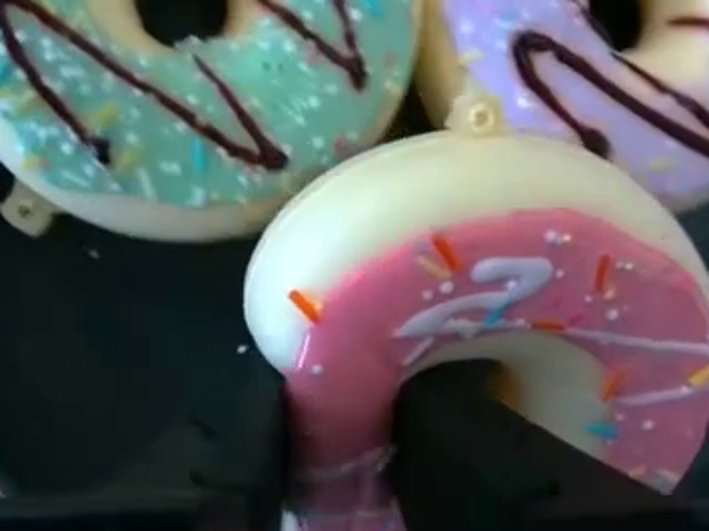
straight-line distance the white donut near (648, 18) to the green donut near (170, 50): 0.09 metres
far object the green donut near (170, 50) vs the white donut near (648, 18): the white donut
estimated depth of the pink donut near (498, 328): 0.09 metres
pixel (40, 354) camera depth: 0.11 metres
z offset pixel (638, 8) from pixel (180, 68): 0.03 metres
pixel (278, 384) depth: 0.09 metres
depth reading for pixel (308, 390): 0.08 metres
